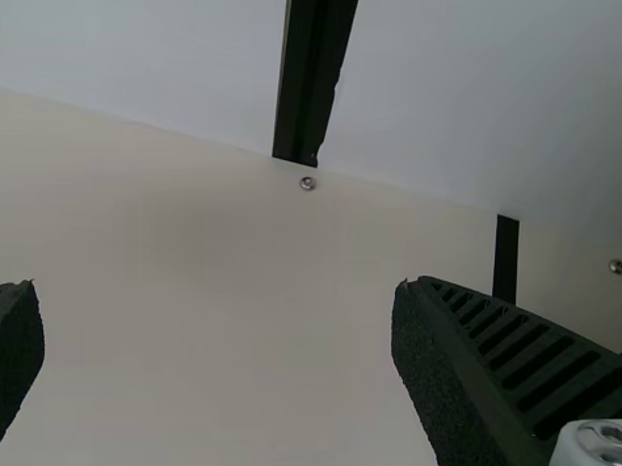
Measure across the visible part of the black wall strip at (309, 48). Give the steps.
Actual size: about 4.2 cm
Edge pixels: (283, 42), (344, 57)
Size in pixels = sqrt((344 - 283)^2 + (57 - 42)^2) = 63 px
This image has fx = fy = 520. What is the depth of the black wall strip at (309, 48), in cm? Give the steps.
Distance from the camera = focal length * actual size / size in pixels = 520 * 4.2 / 63 = 34.7 cm
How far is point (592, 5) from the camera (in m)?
0.267
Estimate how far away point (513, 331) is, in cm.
8.9
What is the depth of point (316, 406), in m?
0.350
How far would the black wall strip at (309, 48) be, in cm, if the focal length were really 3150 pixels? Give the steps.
Distance from the camera = focal length * actual size / size in pixels = 3150 * 4.2 / 63 = 210.0 cm
